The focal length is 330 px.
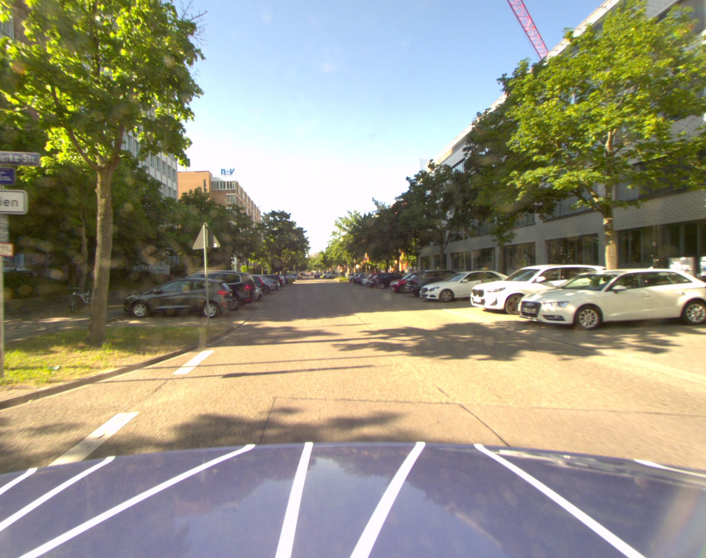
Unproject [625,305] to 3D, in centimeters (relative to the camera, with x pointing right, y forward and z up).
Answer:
(640, 892, -64)

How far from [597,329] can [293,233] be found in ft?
144

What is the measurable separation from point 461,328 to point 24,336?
12.0m

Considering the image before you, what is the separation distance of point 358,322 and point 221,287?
5.25 meters

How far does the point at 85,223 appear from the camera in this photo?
37.8 feet

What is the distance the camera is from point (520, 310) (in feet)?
32.4

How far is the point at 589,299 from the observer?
29.1 feet

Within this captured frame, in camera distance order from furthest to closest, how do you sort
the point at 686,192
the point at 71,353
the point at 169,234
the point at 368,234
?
the point at 368,234, the point at 169,234, the point at 686,192, the point at 71,353

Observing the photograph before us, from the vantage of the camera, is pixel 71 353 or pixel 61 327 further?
pixel 61 327

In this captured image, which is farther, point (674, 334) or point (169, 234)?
point (169, 234)

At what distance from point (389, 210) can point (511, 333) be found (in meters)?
36.0

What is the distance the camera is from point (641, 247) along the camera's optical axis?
2025 cm

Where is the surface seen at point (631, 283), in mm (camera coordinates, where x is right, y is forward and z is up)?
(6931, 9455, -122)

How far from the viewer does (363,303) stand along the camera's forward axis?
17.1 meters

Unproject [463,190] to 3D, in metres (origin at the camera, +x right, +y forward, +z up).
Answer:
(6.46, 21.18, 5.39)

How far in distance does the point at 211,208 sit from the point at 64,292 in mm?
25089

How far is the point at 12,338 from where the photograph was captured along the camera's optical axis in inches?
292

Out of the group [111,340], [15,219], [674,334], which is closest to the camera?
[15,219]

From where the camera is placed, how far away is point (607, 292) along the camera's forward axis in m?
9.00

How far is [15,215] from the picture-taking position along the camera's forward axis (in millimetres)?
3994

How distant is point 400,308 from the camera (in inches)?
578

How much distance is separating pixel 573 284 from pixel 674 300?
6.38 ft

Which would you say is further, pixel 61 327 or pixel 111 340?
pixel 61 327
